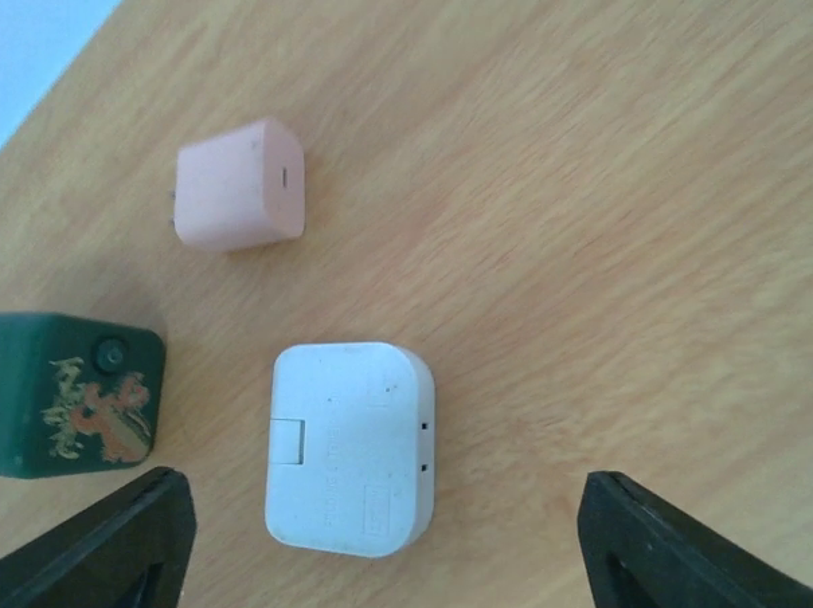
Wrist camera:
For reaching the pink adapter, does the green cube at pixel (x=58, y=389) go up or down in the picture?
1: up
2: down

1: up

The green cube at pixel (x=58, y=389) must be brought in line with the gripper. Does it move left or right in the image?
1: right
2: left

1: right

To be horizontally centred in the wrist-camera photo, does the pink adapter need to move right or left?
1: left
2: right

2: right

